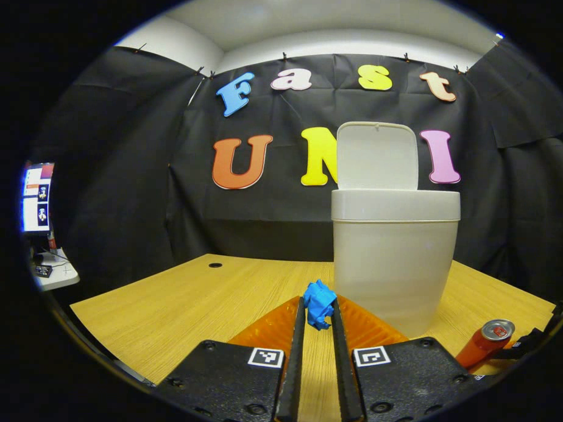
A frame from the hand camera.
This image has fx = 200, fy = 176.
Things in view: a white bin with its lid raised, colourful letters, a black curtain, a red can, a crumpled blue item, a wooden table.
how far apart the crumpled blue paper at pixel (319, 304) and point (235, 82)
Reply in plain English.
Close to 1270 mm.
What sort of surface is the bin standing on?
A light wooden tabletop
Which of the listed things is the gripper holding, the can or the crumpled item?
Crumpled
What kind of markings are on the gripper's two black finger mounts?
Each one has a square black-and-white marker that looks like a printed code.
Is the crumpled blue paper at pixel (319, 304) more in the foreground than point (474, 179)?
yes
